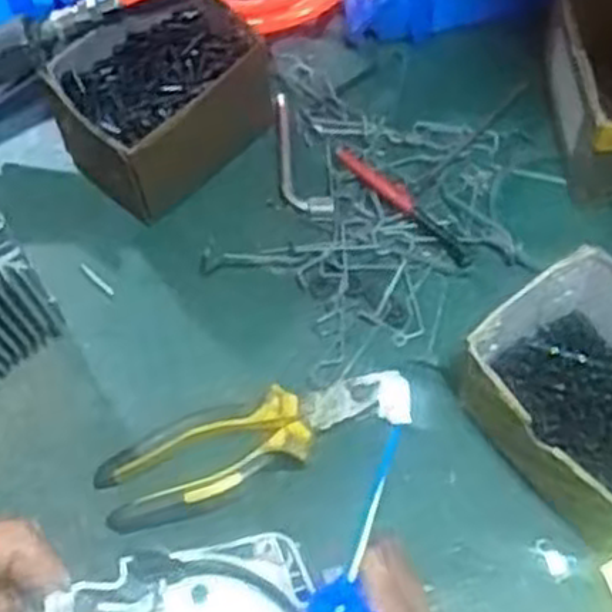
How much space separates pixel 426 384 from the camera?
0.669 metres

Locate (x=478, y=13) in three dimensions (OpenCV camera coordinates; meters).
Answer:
(0.137, -0.232, 0.781)

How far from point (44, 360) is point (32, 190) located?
0.477 feet

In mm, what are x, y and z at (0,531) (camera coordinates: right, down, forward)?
(-129, 95, 435)

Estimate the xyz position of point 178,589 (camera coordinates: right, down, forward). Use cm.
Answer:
(-5.7, 12.8, 46.3)

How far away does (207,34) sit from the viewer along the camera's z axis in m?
0.735

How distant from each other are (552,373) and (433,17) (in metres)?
0.305

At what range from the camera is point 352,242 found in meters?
0.719

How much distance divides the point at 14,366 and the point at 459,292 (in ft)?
1.021

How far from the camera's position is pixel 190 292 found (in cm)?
72.3

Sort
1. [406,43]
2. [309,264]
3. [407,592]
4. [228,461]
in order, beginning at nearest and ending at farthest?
[407,592], [228,461], [309,264], [406,43]

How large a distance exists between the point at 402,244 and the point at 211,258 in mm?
138

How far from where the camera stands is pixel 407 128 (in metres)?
0.758

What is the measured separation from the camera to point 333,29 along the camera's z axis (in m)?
0.807

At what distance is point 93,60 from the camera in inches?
28.87

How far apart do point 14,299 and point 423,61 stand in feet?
1.229

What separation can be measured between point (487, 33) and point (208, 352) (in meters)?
0.340

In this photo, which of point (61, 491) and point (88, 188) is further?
point (88, 188)

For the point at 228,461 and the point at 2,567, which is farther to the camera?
the point at 228,461

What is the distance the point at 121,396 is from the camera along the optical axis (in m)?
0.693

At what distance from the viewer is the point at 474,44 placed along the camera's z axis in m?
0.786

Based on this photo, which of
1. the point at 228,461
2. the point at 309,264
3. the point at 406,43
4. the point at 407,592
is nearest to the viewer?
the point at 407,592

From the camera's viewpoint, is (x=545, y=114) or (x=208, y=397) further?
(x=545, y=114)
